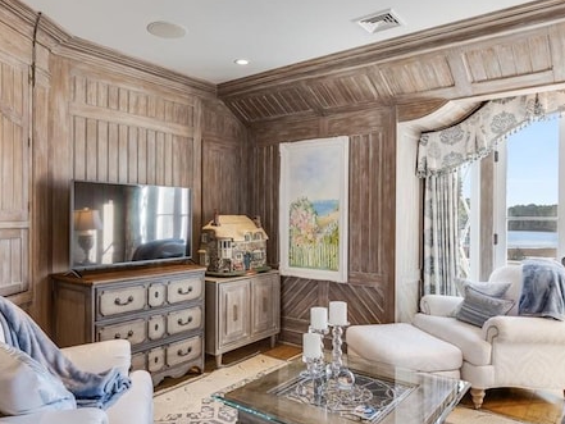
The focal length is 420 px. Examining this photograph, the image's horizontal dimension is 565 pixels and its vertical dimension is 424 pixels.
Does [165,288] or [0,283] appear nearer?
[0,283]

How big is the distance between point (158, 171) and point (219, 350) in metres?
1.79

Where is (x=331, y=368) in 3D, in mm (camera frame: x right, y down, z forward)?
(286, 928, 2468)

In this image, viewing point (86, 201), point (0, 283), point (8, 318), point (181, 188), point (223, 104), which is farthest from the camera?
point (223, 104)

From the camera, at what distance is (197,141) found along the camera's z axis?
4377 mm

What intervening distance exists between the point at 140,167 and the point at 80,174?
592mm

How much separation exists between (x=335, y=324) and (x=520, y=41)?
244 cm

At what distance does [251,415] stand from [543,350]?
7.63ft

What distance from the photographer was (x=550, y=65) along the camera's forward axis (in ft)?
10.4

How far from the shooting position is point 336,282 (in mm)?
4319

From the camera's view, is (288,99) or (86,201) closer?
(86,201)

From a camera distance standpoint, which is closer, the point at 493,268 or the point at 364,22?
the point at 364,22

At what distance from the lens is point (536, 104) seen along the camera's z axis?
12.0 ft

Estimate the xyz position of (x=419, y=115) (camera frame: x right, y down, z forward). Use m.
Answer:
(1.26, -0.88, 3.89)

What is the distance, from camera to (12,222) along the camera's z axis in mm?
2705

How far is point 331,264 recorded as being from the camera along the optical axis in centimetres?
433

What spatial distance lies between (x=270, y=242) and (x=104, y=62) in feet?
8.12

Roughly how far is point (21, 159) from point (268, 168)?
257 centimetres

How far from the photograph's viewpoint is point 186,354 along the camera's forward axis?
352 centimetres

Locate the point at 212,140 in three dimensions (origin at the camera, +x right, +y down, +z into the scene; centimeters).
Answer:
(-78, -79, 455)

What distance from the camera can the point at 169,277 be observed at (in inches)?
133

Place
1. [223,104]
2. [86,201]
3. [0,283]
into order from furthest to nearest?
[223,104] > [86,201] > [0,283]

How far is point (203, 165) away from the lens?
4.43m
